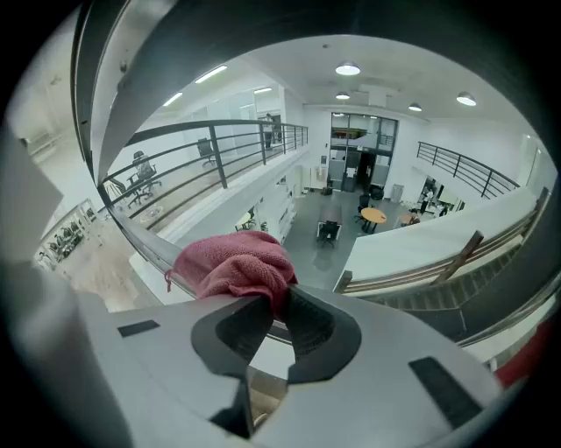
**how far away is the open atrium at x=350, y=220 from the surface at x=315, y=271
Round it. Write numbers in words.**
Ten feet

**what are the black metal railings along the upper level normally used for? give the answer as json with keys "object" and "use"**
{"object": "railing", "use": "keeping people from falling off the edge"}

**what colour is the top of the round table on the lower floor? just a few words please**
orange-brown

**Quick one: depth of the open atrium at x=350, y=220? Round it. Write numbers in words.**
Eighteen feet

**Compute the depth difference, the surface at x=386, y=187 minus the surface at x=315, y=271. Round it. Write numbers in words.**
Nine feet

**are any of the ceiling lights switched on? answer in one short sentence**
yes, several ceiling lights are on.

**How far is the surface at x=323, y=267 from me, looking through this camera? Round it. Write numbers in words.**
Thirteen feet

